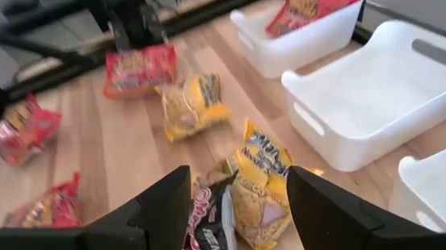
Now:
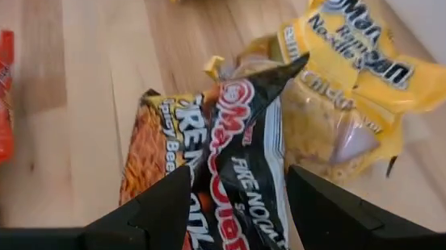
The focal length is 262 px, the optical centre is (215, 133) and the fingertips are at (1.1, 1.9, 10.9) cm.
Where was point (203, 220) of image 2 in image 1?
out of view
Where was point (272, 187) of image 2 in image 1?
[226, 243]
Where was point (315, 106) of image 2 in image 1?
[248, 196]
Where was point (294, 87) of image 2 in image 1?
[237, 187]
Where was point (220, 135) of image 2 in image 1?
[195, 217]
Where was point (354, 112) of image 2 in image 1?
[268, 197]
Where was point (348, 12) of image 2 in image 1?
[261, 143]
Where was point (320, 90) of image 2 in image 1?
[249, 187]
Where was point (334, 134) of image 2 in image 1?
[260, 210]
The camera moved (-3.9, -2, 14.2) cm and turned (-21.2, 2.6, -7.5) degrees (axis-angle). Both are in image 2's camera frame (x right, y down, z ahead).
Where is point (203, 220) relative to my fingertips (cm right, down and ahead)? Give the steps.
In image 1: out of view, so can't triangulate
Depth ≈ 12.2 cm
Right of the camera = (x - centre x) * depth / focal length = (203 - 215) * 12.2 / 262 = -0.6 cm
Down from the camera = (y - centre y) * depth / focal length = (220 - 133) * 12.2 / 262 = 4.1 cm
Offset = (right, down, depth) - fingertips = (-0.6, 4.1, 12.2) - (1.1, 1.9, 10.9) = (-1.7, 2.2, 1.3) cm
Would the fingertips close on that exact spot? no
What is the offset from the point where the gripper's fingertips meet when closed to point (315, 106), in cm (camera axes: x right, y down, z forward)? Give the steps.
In image 1: (248, 196)
Lens distortion: small
Corrected for the turn = (248, 196) rotated by (21.2, -2.6, 7.5) degrees = (233, 101)
Shift in x = 233 - 315 = -82 px
Pixels from centre = 233 - 215 = 18 px
Depth = (focal length * move right - pixels from centre * move ahead) / shift = (262 * (-3.9) - 18 * 14.2) / (-82) = (-1021.8 - 255.6) / (-82) = -1277.4 / (-82) = 15.6 cm
Right of the camera = (x - centre x) * depth / focal length = (315 - 215) * 15.6 / 262 = 6.0 cm
Down from the camera = (y - centre y) * depth / focal length = (106 - 133) * 15.6 / 262 = -1.6 cm
Offset = (right, down, depth) - fingertips = (6.0, -1.6, 15.6) - (1.1, 1.9, 10.9) = (4.9, -3.5, 4.7) cm
Would the fingertips close on that exact spot? no
